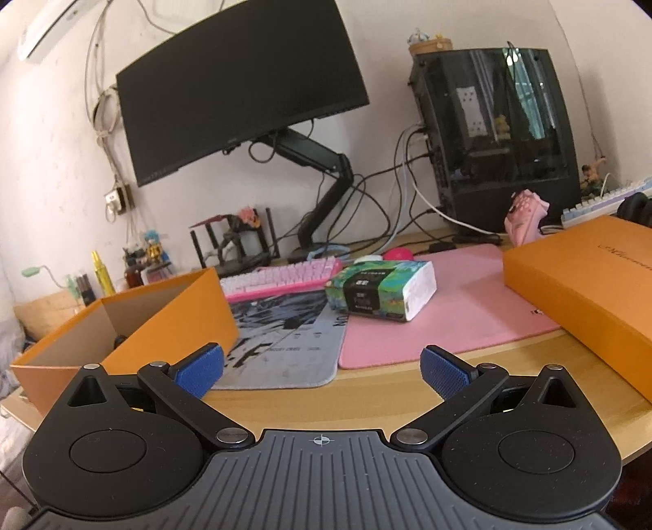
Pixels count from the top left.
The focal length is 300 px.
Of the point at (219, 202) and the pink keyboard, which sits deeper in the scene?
The point at (219, 202).
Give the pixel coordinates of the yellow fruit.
I can't spot any yellow fruit.
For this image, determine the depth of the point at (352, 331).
39.0 cm.
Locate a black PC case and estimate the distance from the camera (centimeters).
(496, 138), 55.2 cm
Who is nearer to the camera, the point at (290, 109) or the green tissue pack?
The green tissue pack.
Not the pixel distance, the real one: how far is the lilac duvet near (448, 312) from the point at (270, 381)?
I can't see the lilac duvet here.
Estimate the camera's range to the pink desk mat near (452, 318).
34.9 cm.
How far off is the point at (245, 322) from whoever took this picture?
50.7 cm.
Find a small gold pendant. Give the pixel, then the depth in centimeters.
There isn't a small gold pendant in this view.
